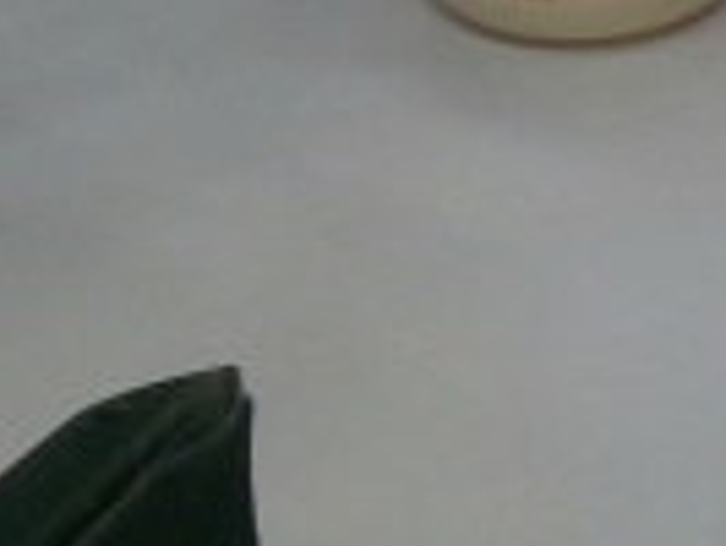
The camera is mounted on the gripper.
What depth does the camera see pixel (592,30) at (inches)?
Its depth is about 13.2 in.
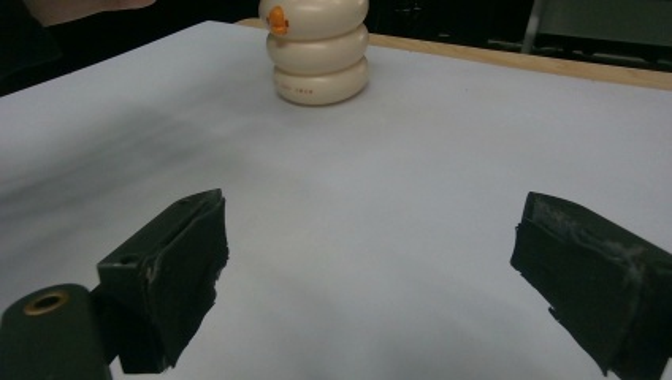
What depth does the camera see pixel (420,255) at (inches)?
Its depth is about 8.1 in.
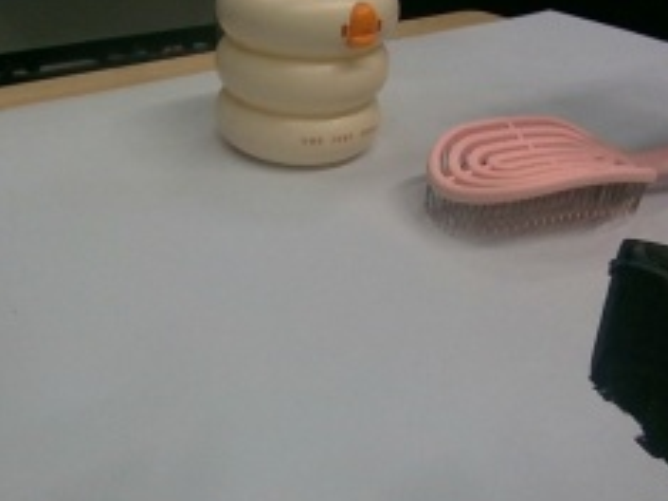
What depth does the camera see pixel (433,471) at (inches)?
Its depth is about 8.2 in.
